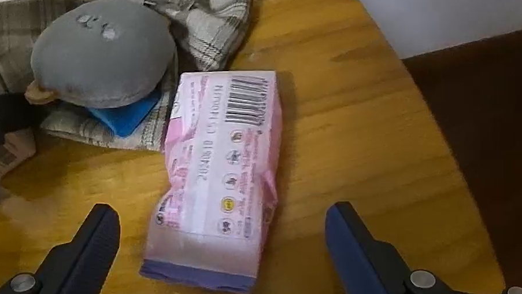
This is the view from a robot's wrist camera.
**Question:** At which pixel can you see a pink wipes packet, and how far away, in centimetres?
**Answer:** (219,169), 12.6 cm

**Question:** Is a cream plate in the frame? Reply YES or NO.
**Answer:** NO

